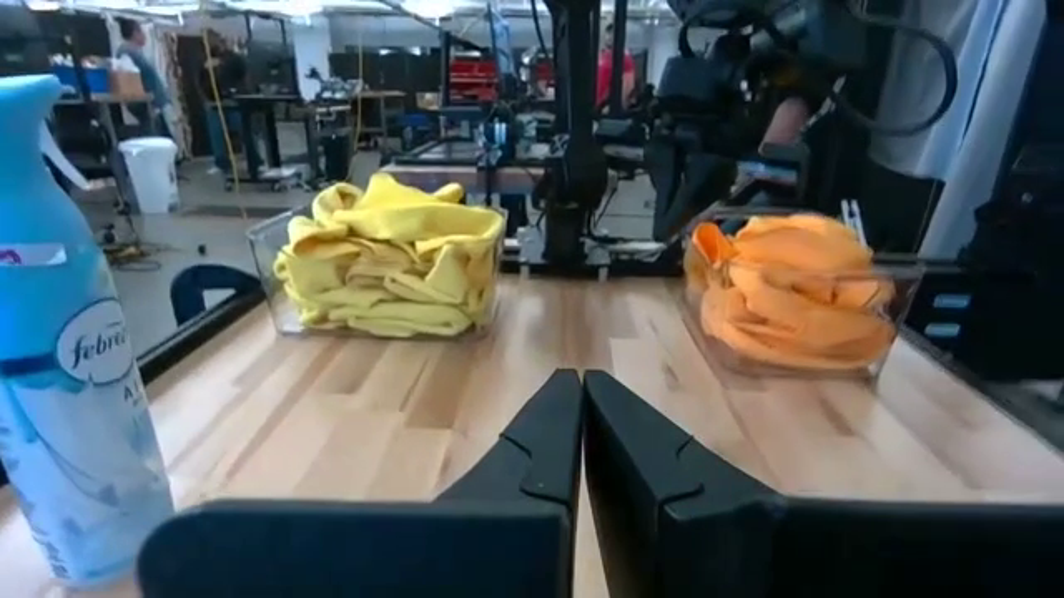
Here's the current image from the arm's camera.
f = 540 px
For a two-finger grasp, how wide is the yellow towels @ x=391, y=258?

20.5cm

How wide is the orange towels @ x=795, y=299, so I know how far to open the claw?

19.8cm

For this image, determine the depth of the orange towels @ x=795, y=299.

47.6cm

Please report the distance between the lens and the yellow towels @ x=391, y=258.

53.9cm

